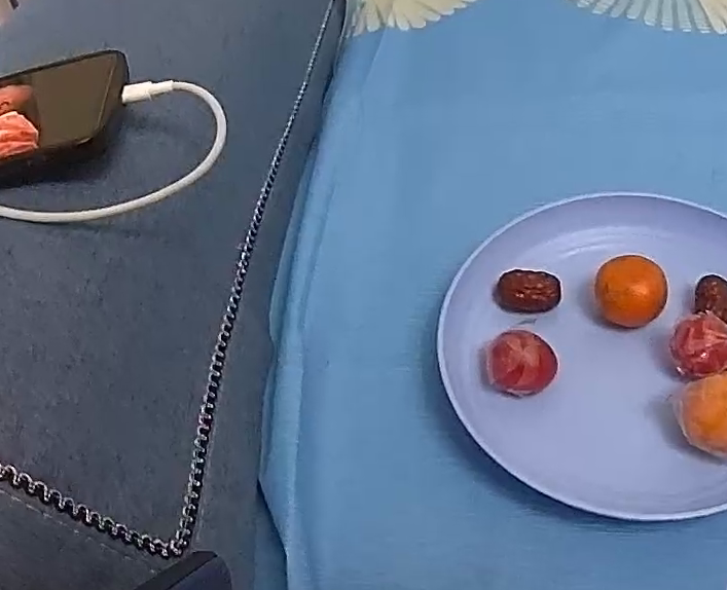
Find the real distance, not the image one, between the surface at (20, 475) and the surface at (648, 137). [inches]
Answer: 16.8 inches
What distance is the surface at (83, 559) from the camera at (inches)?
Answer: 9.7 inches
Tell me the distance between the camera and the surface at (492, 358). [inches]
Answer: 14.1 inches
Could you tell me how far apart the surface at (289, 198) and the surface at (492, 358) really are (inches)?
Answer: 7.0 inches
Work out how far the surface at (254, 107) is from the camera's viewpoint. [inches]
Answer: 17.5 inches
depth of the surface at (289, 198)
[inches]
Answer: 18.5 inches
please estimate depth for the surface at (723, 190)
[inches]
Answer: 17.3 inches
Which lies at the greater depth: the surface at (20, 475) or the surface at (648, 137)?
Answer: the surface at (648, 137)
